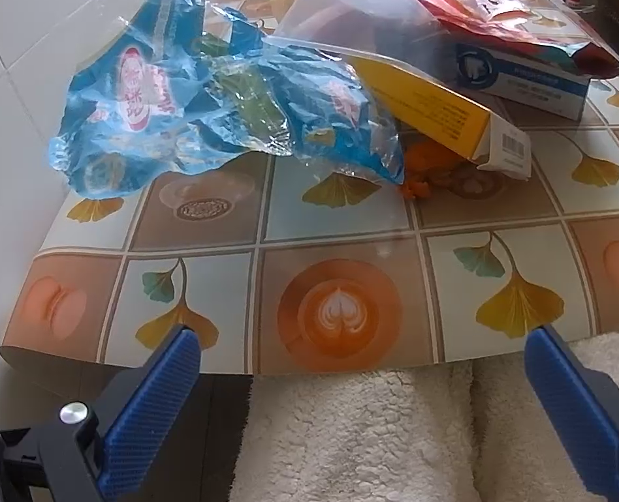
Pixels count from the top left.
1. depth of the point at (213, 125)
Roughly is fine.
18 centimeters
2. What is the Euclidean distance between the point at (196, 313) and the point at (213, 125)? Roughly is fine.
11 centimeters
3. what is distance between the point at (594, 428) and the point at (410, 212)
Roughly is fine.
20 centimeters
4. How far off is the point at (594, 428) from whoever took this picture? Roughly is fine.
6 centimeters
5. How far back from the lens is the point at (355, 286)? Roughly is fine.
23 centimeters
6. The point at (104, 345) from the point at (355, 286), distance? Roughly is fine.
16 centimeters
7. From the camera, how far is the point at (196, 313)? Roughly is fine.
23 centimeters
